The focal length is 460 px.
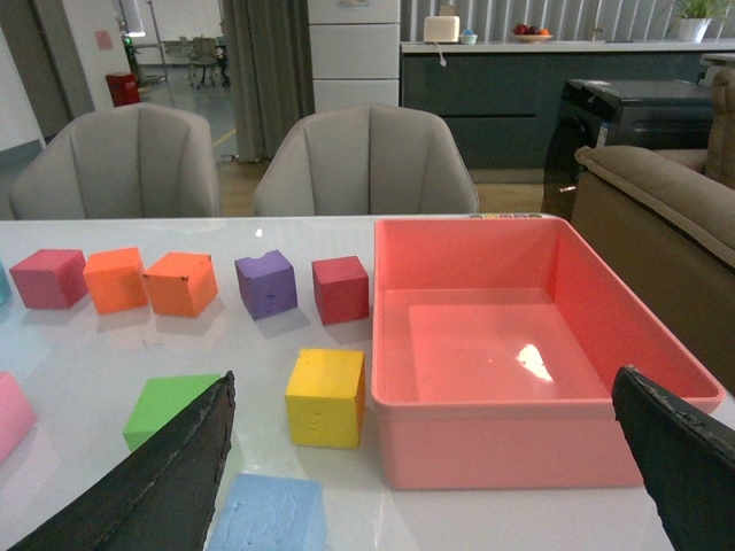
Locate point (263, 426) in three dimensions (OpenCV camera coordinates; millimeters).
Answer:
(-99, 137, 430)

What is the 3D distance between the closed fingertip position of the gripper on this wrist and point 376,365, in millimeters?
242

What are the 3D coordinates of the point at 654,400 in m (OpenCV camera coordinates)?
(0.054, 0.023, 0.086)

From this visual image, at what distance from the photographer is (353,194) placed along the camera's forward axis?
1067 mm

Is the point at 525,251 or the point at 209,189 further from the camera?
the point at 209,189

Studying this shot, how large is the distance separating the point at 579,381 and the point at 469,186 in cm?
58.1

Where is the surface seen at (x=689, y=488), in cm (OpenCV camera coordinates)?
(5.5, 3.6, 7.8)

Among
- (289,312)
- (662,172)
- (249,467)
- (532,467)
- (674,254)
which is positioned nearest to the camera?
(532,467)

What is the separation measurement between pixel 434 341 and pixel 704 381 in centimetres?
26.6

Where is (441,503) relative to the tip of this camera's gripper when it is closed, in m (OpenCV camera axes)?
(0.050, 0.154, 0.260)

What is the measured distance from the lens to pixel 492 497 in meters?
0.36

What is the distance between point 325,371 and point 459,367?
0.17m

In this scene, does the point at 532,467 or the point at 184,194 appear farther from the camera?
the point at 184,194

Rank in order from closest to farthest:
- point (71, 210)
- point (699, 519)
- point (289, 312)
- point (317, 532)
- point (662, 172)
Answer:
point (699, 519), point (317, 532), point (289, 312), point (71, 210), point (662, 172)

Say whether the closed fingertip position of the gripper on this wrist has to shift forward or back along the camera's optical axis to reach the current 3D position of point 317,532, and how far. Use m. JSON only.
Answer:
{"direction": "forward", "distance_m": 0.202}

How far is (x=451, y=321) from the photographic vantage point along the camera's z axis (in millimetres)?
568

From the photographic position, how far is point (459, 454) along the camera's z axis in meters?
0.34

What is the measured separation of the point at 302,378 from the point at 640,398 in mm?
330

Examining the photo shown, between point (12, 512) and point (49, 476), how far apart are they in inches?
1.29

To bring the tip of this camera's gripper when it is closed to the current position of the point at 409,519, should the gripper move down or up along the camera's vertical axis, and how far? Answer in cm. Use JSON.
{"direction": "down", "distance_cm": 16.1}

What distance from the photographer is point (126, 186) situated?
3.563 ft

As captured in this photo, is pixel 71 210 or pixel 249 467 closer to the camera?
pixel 249 467

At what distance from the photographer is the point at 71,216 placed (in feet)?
3.55

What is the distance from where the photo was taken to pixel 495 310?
585mm

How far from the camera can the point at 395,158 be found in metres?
1.04

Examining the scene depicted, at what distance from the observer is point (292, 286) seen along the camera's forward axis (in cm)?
58.3

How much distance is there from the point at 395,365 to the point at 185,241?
483mm
